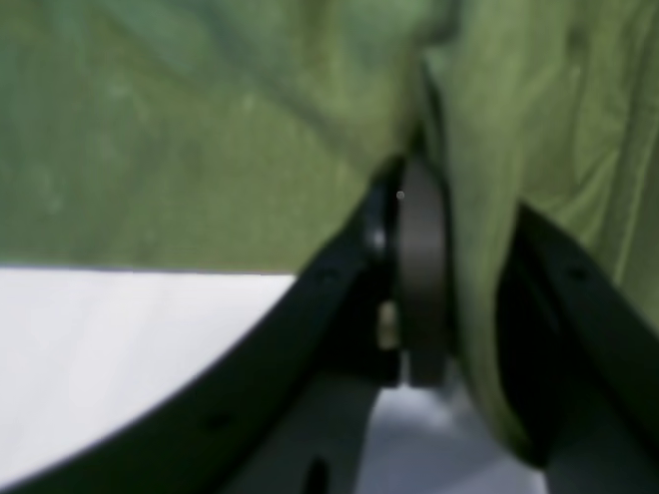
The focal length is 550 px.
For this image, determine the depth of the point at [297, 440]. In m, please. about 0.065 m
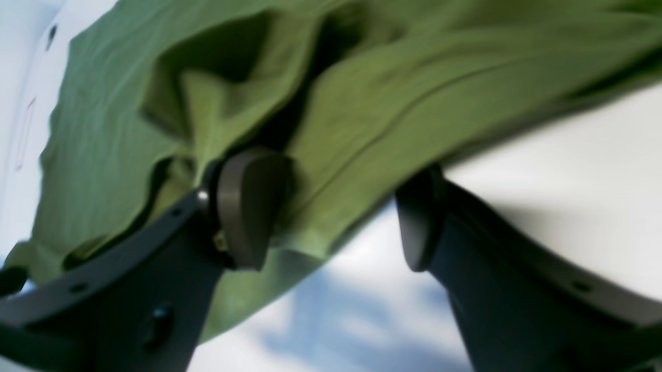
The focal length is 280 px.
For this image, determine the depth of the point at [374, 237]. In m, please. about 0.136 m
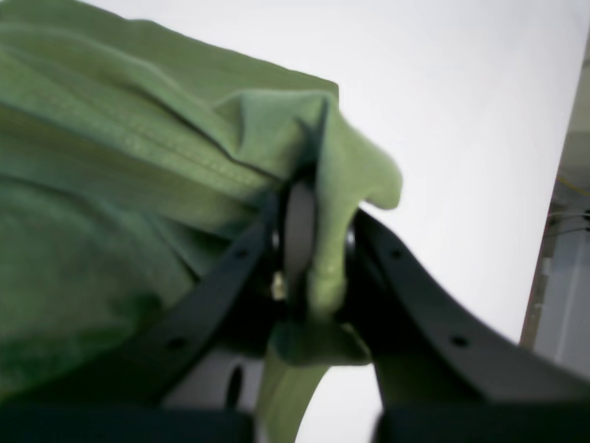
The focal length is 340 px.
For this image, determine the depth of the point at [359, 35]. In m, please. about 0.237 m
